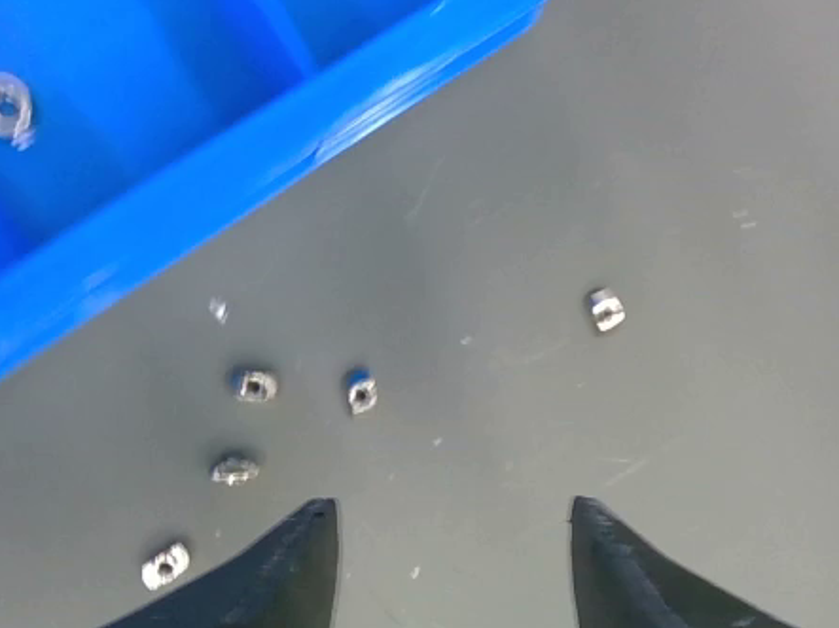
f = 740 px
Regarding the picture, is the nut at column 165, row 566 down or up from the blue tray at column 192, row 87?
down
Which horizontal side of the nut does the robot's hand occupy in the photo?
right
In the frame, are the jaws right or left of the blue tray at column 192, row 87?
right
